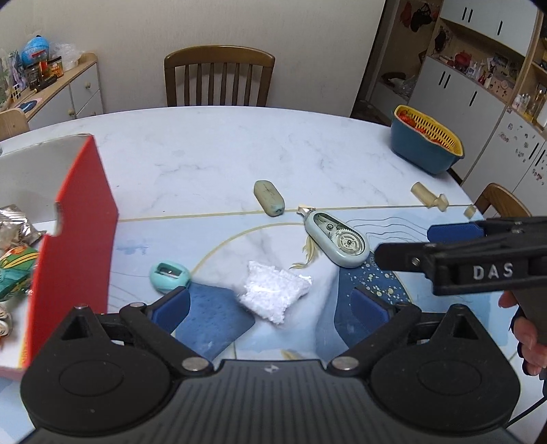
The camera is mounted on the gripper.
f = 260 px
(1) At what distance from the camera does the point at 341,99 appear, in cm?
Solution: 120.6 cm
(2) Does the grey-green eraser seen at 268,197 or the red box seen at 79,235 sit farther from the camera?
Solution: the grey-green eraser
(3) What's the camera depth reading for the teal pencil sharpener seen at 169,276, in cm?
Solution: 21.2 cm
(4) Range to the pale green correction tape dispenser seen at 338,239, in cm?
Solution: 27.6 cm
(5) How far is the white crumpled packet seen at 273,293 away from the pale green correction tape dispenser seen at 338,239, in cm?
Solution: 10.1 cm
